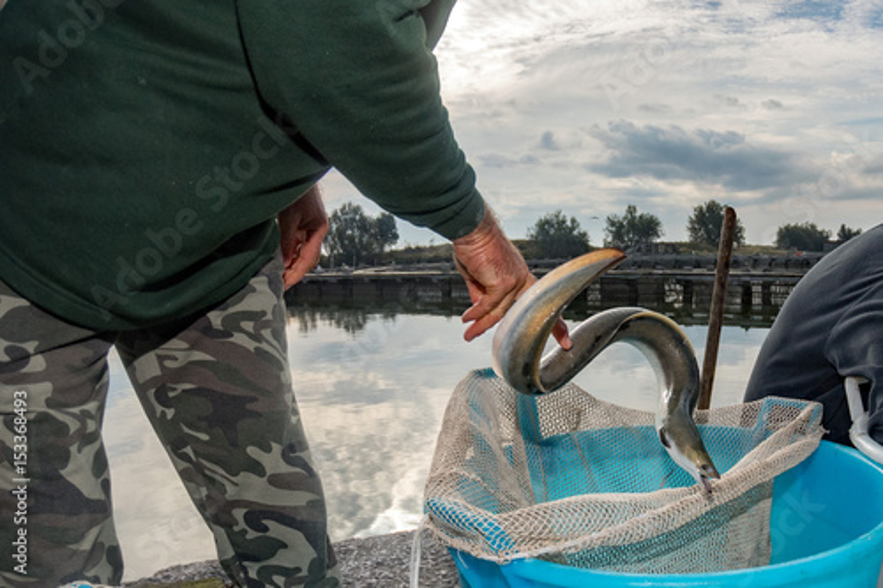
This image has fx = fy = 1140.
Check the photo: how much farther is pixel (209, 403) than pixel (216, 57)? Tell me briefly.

About 0.21m.

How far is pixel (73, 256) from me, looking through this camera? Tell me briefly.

Looks like 1.30m.

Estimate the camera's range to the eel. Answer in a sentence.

I'd say 1.36m.

